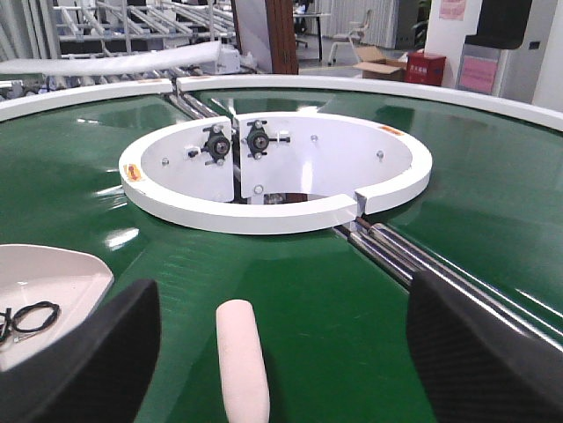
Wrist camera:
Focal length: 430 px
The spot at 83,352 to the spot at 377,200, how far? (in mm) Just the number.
678

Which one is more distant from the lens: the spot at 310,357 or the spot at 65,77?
spot at 65,77

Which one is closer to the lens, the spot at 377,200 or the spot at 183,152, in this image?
spot at 377,200

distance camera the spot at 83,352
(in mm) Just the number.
80

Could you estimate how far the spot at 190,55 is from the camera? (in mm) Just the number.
1932

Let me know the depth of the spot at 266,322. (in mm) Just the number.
507

